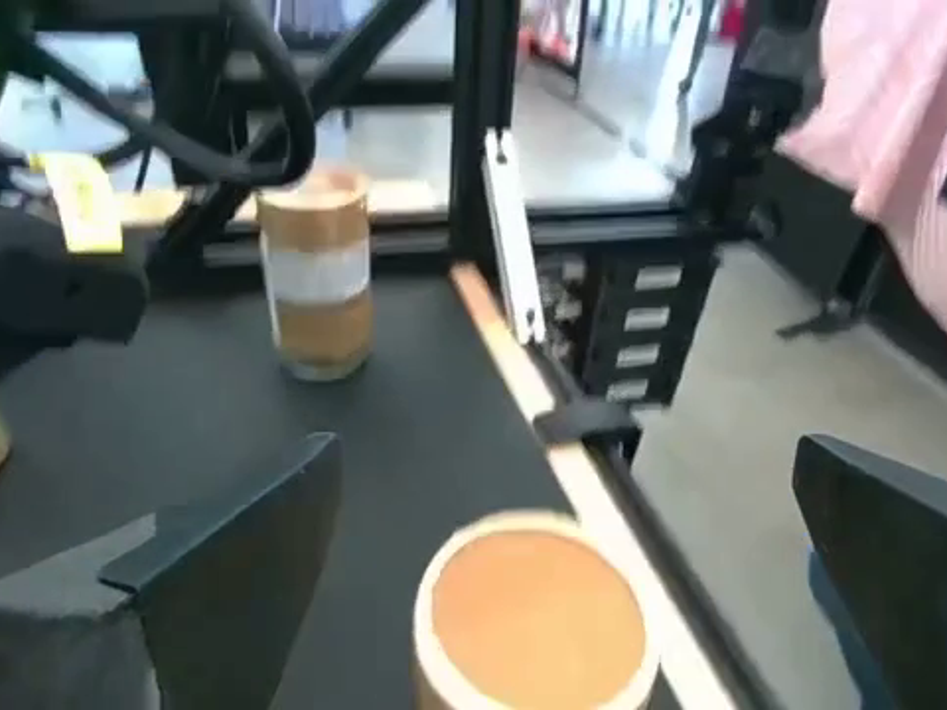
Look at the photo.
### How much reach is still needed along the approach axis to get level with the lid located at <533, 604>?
0.026 meters

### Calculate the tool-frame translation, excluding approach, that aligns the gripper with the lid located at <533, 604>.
0.004 meters left, 0.050 meters down

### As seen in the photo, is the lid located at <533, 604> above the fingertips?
No

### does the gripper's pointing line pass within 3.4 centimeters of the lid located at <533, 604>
No

